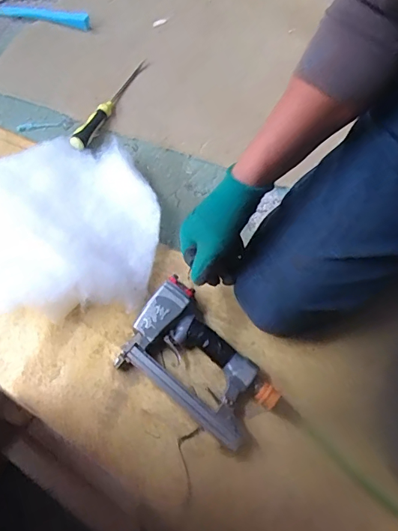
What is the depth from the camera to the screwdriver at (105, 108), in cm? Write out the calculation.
Edge pixels: (145, 61), (74, 148)
Real size across the view ≈ 21.1 cm
Apparent size = √((145 − 74)² + (148 − 61)²) = 112 px
Focal length ≈ 420 px
Distance = focal length × real size / apparent size = 420 × 21.1 / 112 = 79.1 cm
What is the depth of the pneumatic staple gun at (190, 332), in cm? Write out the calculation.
Edge pixels: (144, 306), (272, 409)
Real size across the view ≈ 21.5 cm
Apparent size = √((272 − 144)² + (409 − 306)²) = 164 px
Distance = focal length × real size / apparent size = 420 × 21.5 / 164 = 55.1 cm
